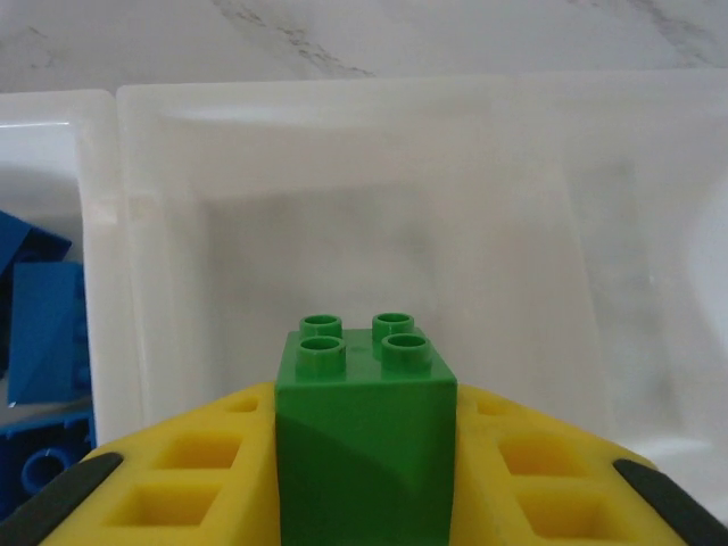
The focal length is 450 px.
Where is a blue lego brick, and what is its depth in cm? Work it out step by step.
Pixel: (49, 370)
Opposite edges: (49, 263), (49, 402)
Apparent size = 402 - 263 = 139 px
Actual size ≈ 4.7 cm
Depth = focal length · actual size / apparent size = 450 · 4.7 / 139 = 15.2 cm
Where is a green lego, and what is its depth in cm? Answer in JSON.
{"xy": [367, 397], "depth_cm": 7.4}
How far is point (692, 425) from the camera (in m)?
0.228
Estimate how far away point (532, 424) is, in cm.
7.4
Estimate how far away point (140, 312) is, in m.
0.115
